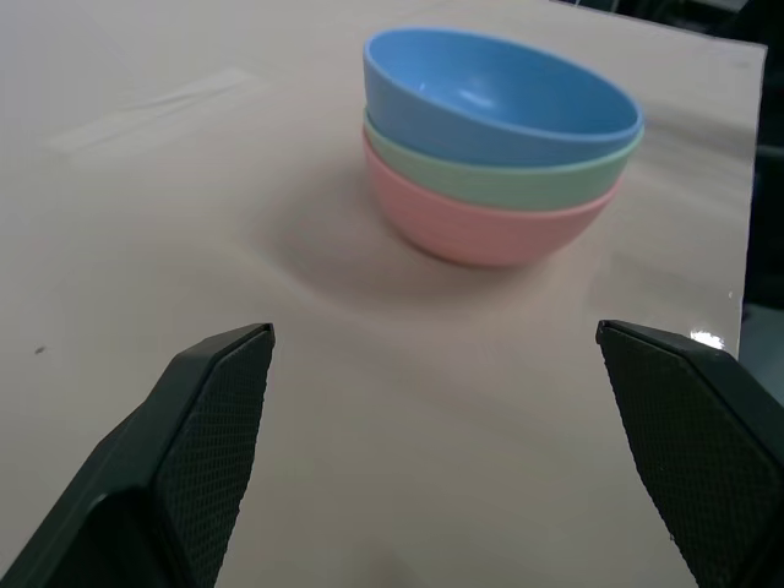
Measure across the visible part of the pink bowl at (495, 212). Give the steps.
Real size ≈ 10.5 cm
Edges: (372, 188), (583, 229)
Size in the image = √((583 − 372)² + (229 − 188)²) = 215 px
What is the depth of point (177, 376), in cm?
7.2
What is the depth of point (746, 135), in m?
0.418
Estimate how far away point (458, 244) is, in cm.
23.0
